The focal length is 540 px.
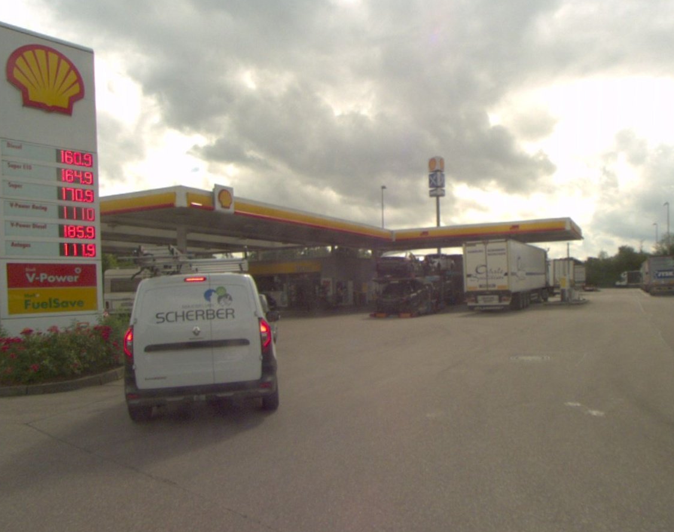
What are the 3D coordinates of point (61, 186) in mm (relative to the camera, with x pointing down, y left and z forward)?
(-1675, 5833, 12145)

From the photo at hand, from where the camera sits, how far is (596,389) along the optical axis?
7.96 meters

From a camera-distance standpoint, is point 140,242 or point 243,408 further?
point 140,242

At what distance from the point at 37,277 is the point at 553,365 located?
1070 cm

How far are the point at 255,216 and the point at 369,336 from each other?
35.0 feet

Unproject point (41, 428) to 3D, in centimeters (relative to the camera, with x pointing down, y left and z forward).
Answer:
(221, 396, 749)

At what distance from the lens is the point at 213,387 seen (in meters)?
6.26

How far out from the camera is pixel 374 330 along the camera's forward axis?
1977cm

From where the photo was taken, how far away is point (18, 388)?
981cm

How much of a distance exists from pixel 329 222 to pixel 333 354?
19.1 metres

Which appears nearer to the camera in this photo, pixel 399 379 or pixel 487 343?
pixel 399 379

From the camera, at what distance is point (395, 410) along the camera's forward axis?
7103 mm

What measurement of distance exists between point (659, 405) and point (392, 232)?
34001mm

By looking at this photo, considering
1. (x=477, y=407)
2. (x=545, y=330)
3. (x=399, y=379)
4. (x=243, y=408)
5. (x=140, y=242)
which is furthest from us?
(x=140, y=242)

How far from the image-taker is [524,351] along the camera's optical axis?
41.3ft

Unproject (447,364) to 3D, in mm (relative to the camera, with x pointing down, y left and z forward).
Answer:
(2054, -2330, 11096)

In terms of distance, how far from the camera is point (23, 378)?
967 centimetres

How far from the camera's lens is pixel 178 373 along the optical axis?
246 inches

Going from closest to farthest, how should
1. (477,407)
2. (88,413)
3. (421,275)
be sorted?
(477,407), (88,413), (421,275)

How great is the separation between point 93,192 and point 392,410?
8.98 m

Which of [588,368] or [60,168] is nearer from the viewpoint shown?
[588,368]

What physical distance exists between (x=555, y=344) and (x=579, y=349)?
4.50 ft

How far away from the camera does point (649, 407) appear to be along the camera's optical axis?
6.83 m
